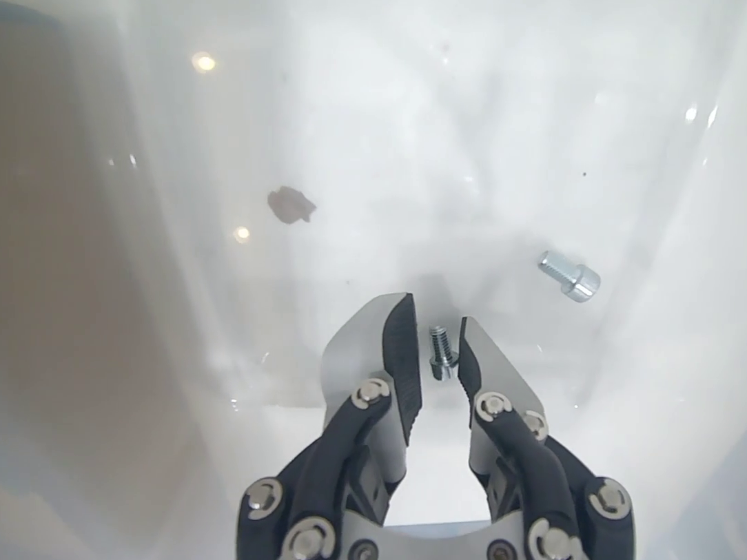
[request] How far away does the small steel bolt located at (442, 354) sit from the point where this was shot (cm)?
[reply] Approximately 13.8 cm
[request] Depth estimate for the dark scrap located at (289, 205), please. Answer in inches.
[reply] Approximately 4.2 in
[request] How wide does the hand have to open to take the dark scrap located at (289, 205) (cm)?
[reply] Approximately 1.4 cm
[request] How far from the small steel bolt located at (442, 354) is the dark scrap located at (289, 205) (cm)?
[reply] Approximately 7.9 cm
